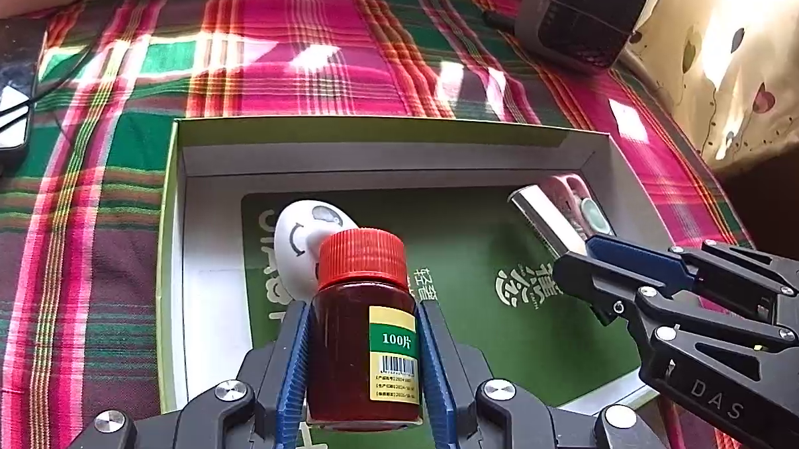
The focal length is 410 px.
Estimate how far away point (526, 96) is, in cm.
28.7
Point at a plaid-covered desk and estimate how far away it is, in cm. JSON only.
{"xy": [30, 287], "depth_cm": 12.7}
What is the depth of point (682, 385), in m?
0.084
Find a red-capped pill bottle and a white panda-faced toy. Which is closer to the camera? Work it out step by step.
Red-capped pill bottle: pixel (366, 334), depth ≈ 9.7 cm
White panda-faced toy: pixel (298, 248), depth ≈ 14.1 cm
Compare the depths: 9.7 < 14.1
Closer to the camera: red-capped pill bottle
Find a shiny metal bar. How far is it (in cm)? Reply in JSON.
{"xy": [543, 218], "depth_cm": 18.3}
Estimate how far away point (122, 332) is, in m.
0.129
